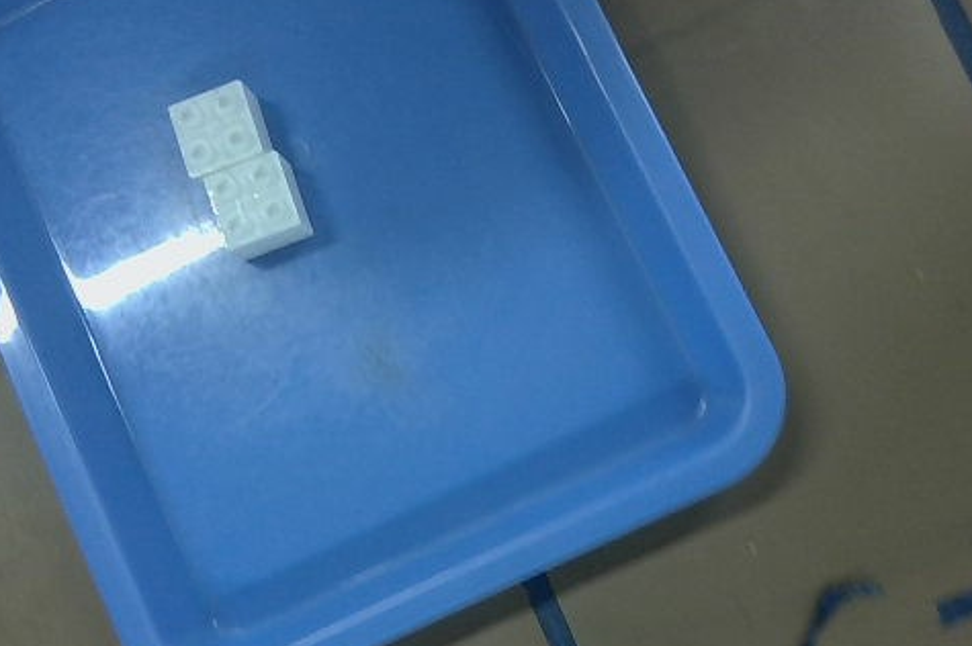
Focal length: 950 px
> Measured horizontally, which side edge of the photo is a shorter distance from the small white studded plastic brick at [219, 123]: left or right?
Left.
> Which image half, left or right, should the arm drop a lid in so it shares a side with the small white studded plastic brick at [219, 123]?
Left.
> Would a gripper nudging the shallow blue plastic tray at [328, 440] straight to the image's closest side edge push it right or left?
Left.
